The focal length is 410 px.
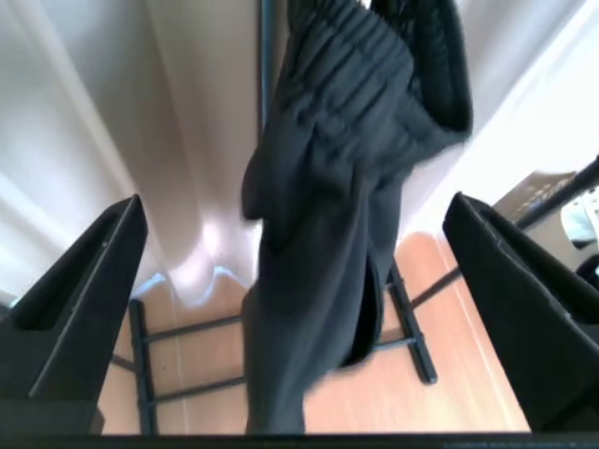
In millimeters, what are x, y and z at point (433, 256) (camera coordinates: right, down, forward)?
(416, 99, 1315)

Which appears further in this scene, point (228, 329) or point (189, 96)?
point (228, 329)

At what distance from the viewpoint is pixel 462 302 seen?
49.52 inches

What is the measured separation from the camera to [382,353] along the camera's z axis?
3.835ft

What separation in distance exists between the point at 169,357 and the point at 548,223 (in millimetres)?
1074

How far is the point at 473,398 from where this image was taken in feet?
3.72

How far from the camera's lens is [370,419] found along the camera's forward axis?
3.566 ft

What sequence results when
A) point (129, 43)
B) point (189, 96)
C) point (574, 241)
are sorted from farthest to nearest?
point (574, 241) → point (189, 96) → point (129, 43)

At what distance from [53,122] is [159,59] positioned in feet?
0.58

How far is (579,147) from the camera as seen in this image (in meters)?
1.00

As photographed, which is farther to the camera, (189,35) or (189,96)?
(189,96)

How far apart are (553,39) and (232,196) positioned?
0.55m

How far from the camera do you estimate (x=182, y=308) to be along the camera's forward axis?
1171 mm

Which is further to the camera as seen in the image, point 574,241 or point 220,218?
point 574,241

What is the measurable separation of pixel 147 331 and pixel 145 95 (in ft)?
2.68

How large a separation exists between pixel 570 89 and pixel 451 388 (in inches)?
31.02

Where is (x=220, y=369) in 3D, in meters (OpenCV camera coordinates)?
(-0.220, 0.400, 1.107)

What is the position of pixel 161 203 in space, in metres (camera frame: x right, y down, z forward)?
(-0.246, -0.037, 0.708)

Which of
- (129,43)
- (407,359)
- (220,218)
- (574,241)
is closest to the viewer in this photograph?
(129,43)

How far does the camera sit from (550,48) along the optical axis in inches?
22.96

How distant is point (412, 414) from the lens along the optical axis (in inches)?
43.37

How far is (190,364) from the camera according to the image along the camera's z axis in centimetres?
110.7

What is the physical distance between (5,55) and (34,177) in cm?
23.7
